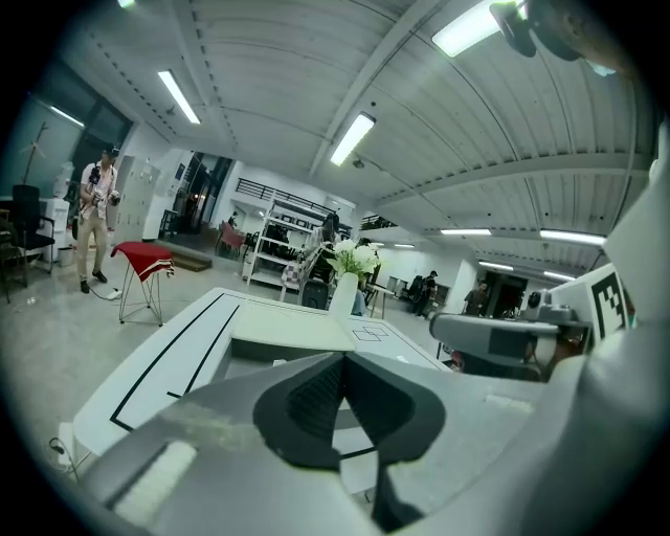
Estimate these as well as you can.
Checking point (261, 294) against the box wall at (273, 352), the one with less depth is the box wall at (273, 352).
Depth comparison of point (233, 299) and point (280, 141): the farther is point (280, 141).
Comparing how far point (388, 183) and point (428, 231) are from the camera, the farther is point (428, 231).
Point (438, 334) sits 0.12 m from the camera.
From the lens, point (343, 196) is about 3.43 m away.
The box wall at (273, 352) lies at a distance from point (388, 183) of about 3.31 m.
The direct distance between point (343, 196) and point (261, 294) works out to 2.73 m.
